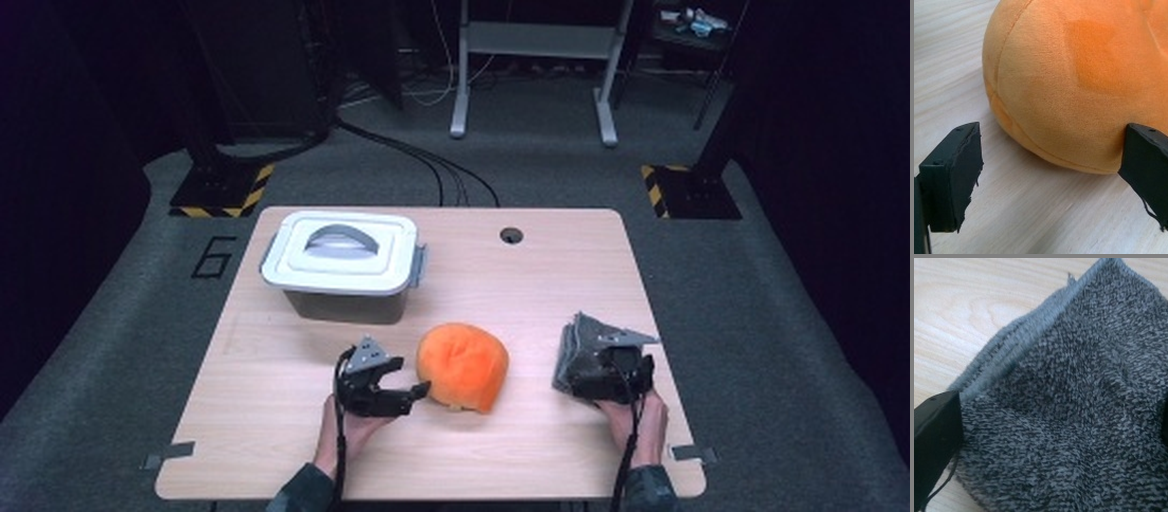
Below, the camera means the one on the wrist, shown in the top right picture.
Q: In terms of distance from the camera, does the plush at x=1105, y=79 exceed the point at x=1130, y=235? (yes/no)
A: no
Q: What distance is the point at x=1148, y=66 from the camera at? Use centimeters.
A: Estimated at 11.1cm.
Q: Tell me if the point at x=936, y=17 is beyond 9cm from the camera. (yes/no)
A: yes
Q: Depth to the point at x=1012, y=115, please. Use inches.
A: It's about 4.5in away.
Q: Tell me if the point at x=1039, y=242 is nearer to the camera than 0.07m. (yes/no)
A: no
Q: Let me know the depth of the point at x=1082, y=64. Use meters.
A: That's 0.107m.
